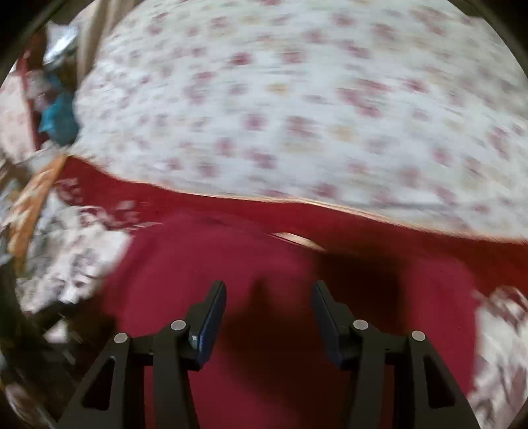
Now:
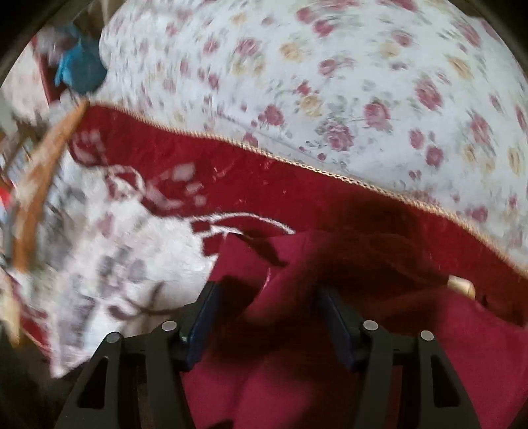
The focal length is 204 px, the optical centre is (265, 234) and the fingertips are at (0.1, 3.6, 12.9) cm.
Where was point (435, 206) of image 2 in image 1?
[285, 196]
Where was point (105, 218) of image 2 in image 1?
[77, 239]
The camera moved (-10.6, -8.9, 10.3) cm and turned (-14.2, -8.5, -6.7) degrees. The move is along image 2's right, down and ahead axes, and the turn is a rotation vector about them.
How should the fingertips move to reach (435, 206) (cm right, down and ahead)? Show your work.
Same point in image 1: (285, 196)
Lens distortion: too large to triangulate
Depth by eye ≈ 16.1 cm
Right of the camera ≈ 18.3 cm
Down from the camera ≈ -3.0 cm
Offset = (right, down, depth) − fingertips = (18.3, -3.0, 16.1) − (0.1, 3.6, 12.9) = (18.2, -6.6, 3.2) cm
Would the fingertips close on that exact spot? no
